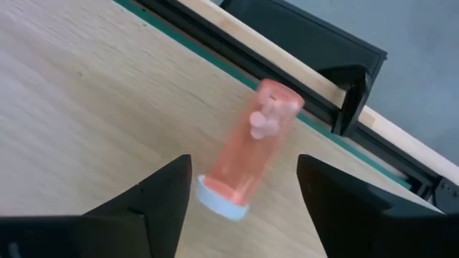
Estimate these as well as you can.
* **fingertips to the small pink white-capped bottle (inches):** 0.5
